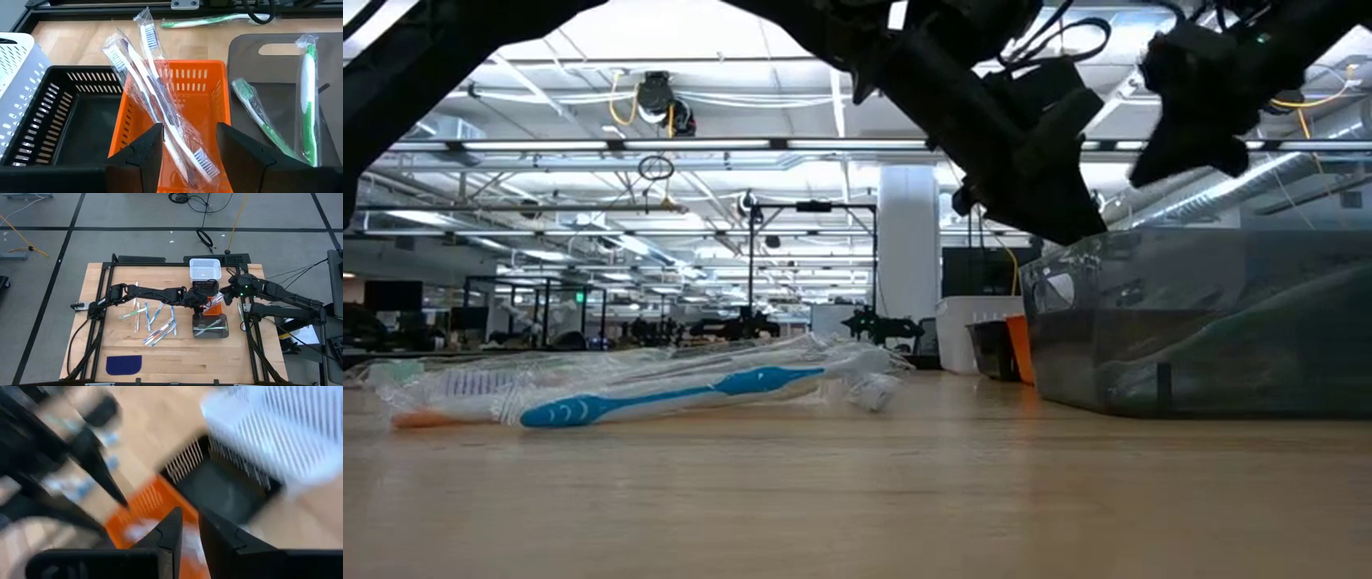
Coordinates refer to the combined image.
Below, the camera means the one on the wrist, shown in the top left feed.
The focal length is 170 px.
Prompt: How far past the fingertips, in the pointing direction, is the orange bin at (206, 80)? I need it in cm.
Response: 12 cm

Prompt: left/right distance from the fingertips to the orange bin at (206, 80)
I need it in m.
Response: 0.03 m to the right

